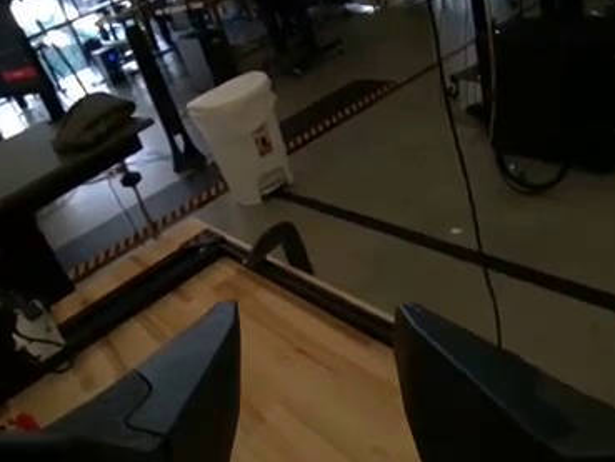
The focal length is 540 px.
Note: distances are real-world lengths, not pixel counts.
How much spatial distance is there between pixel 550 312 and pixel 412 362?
1823 mm

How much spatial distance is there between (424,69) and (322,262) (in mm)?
2279

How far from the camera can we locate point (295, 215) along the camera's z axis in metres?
2.735

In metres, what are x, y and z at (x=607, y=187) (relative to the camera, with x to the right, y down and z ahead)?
(1.180, -0.171, 2.211)

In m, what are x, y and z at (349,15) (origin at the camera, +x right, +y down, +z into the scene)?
(0.434, -2.281, 5.781)

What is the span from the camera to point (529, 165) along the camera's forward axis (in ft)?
8.133

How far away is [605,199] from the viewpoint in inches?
84.78

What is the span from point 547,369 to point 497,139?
1.344 m

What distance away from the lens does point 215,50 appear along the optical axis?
4.662m

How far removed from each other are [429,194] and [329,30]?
3530mm

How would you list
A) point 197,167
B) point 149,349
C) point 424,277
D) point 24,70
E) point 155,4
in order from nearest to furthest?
point 149,349
point 24,70
point 424,277
point 197,167
point 155,4

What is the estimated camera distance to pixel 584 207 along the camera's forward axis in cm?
214.4

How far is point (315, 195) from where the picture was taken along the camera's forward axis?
2.849m

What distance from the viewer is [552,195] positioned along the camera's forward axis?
7.439 ft

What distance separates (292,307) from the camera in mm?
731

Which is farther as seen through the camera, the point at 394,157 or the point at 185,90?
the point at 185,90

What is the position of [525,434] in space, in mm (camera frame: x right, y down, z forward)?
(25, 23, 64)

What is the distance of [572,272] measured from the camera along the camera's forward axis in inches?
73.57

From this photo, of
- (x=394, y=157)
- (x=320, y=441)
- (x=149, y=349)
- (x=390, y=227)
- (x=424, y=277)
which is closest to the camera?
(x=320, y=441)

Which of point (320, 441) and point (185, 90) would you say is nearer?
point (320, 441)

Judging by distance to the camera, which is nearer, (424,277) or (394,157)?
(424,277)

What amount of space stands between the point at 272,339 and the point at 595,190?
1953mm
